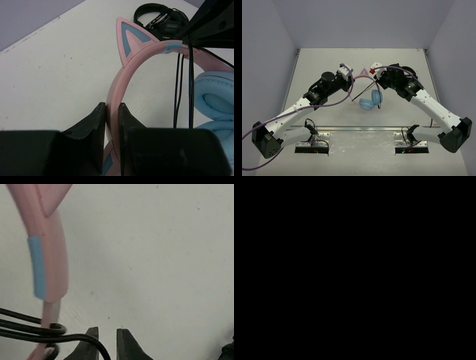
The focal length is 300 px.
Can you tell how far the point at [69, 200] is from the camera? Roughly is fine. 40 cm
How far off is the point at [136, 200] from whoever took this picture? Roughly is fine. 43 cm
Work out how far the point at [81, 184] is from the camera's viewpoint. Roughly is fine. 41 cm
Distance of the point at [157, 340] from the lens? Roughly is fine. 41 cm
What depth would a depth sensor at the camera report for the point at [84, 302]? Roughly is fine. 39 cm
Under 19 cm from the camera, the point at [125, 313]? no
